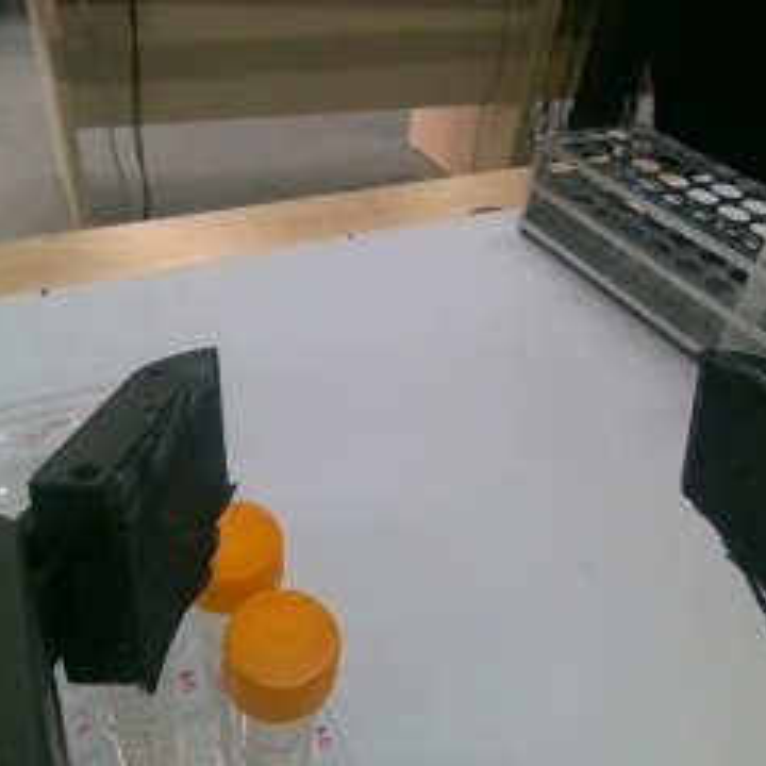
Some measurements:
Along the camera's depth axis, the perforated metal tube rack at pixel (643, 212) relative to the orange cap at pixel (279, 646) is farther.
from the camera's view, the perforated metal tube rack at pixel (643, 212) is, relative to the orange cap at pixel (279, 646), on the right.
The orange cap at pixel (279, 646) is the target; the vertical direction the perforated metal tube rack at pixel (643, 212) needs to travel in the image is down.
